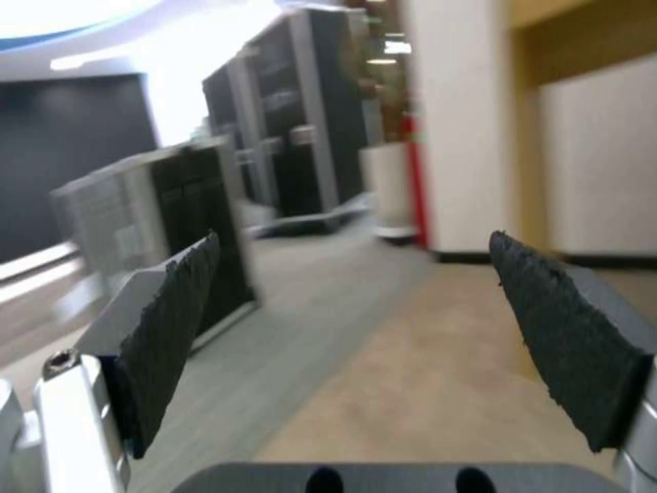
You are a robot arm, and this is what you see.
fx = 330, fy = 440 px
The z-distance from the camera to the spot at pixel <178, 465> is 38 inches.
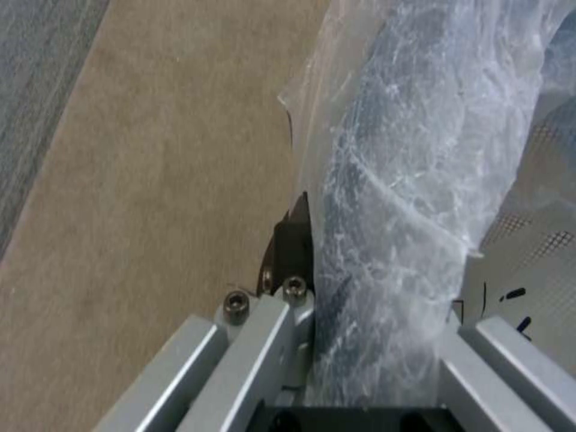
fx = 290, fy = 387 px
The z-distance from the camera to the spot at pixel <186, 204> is 18 inches.
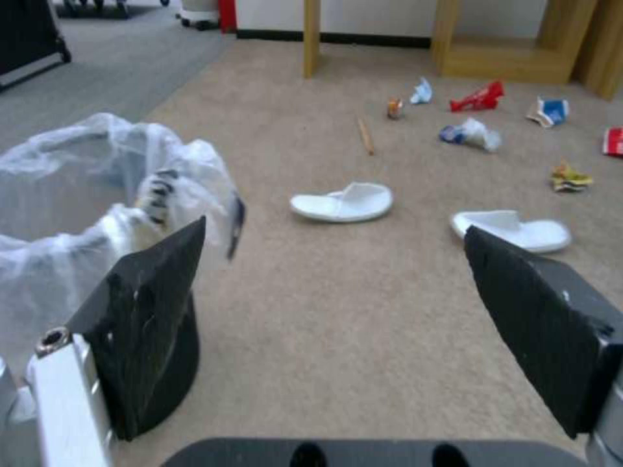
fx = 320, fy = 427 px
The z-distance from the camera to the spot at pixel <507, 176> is 36 inches.
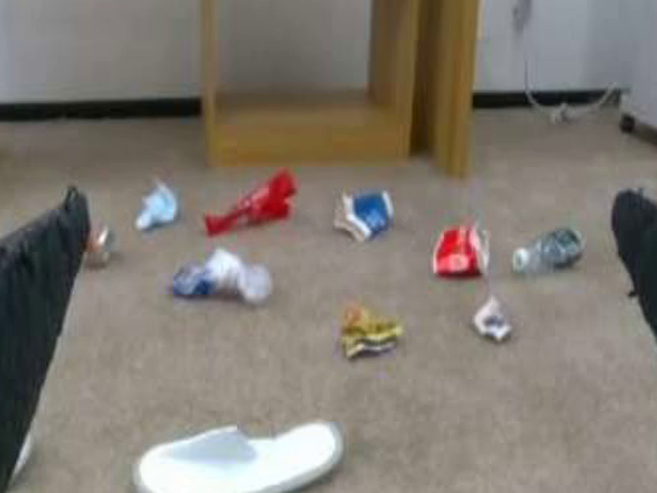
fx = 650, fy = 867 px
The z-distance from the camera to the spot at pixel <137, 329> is 42 inches.
